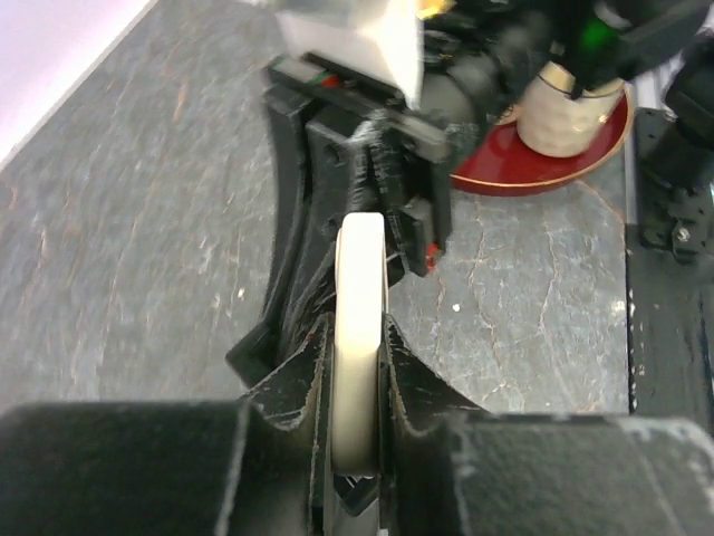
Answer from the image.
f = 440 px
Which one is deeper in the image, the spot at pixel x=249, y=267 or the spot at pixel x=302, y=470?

the spot at pixel x=249, y=267

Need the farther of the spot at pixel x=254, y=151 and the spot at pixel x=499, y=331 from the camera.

the spot at pixel x=254, y=151

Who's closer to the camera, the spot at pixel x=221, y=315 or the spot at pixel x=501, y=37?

the spot at pixel x=501, y=37

